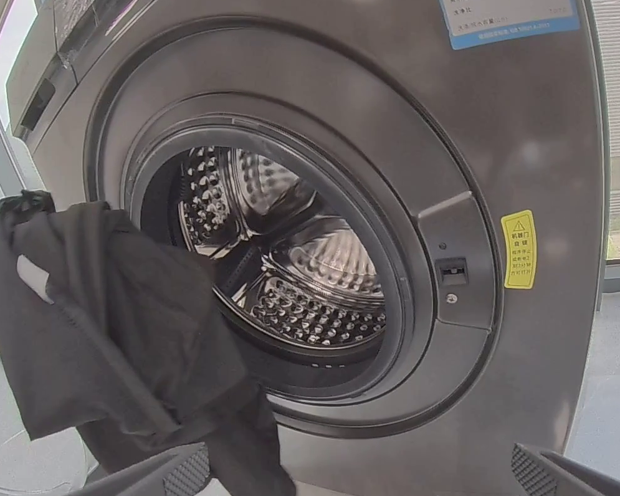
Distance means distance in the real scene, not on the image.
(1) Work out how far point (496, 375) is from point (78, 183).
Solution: 0.493 metres
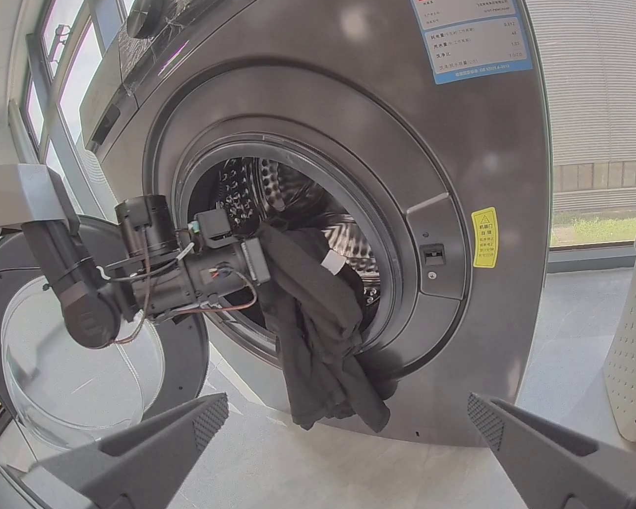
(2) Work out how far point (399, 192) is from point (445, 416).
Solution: 0.370 metres
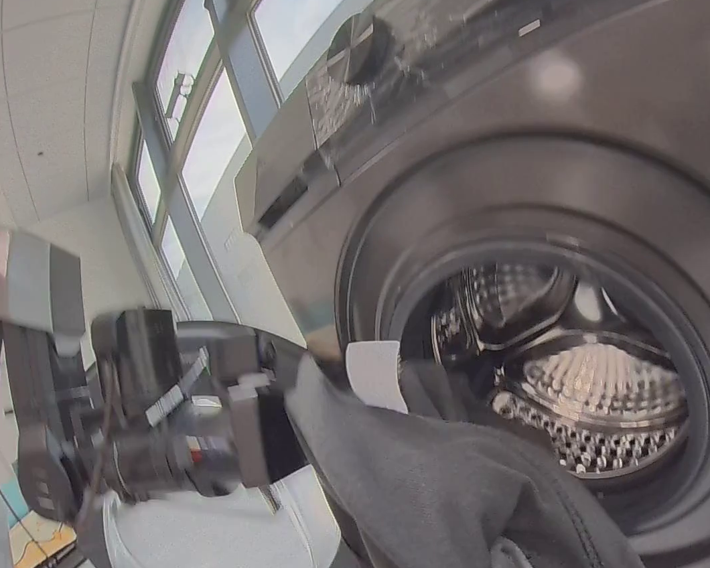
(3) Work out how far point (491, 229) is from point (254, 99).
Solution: 1.513 metres
